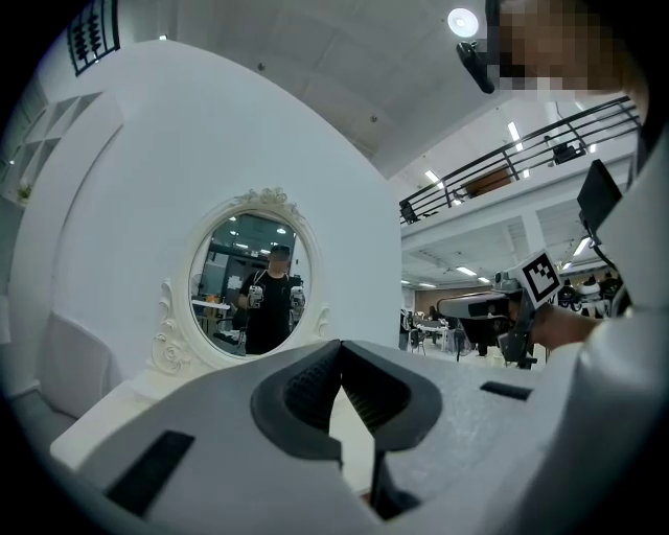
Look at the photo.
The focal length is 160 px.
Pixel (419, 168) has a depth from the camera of 460 centimeters.
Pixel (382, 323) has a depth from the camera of 82 centimeters.
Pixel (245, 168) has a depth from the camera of 56 centimeters.
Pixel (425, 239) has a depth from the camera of 289 centimeters.
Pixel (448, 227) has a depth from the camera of 247 centimeters.
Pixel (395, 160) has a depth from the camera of 393 centimeters.
